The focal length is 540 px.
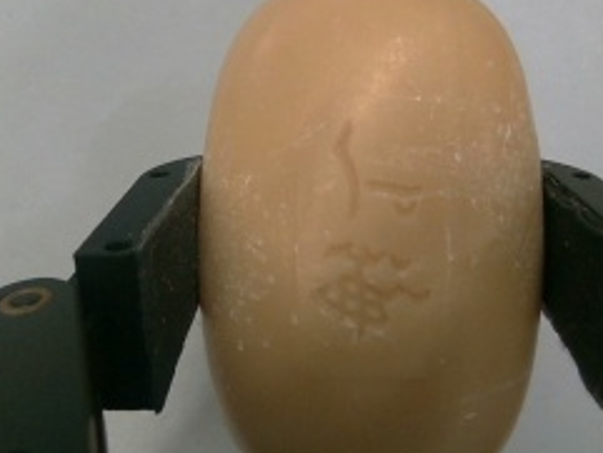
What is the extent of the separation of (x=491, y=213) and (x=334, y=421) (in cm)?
4.1

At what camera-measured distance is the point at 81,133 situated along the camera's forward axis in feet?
0.48

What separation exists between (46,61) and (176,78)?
0.04 metres

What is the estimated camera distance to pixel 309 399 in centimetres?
8.6

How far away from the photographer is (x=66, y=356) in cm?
6.5

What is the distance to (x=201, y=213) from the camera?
0.10m

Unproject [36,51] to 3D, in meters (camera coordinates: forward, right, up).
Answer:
(0.149, -0.072, 0.048)

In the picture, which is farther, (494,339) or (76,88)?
(76,88)

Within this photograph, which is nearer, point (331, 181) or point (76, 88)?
point (331, 181)

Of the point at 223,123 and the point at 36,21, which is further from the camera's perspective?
the point at 36,21

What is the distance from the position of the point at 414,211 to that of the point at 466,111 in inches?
0.74

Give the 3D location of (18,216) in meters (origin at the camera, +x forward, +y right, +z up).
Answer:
(0.146, -0.075, 0.003)

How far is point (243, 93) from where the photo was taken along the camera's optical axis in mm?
92

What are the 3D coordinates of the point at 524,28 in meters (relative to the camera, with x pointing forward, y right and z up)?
(0.147, 0.063, 0.056)

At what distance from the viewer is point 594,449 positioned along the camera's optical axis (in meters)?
0.14

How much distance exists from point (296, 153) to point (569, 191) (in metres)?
0.05

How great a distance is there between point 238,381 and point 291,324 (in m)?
0.01

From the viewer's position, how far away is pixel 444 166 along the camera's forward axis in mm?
82

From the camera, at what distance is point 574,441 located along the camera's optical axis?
14.2 cm

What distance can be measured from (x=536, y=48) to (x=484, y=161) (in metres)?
0.08

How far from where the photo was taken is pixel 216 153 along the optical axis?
0.10 m
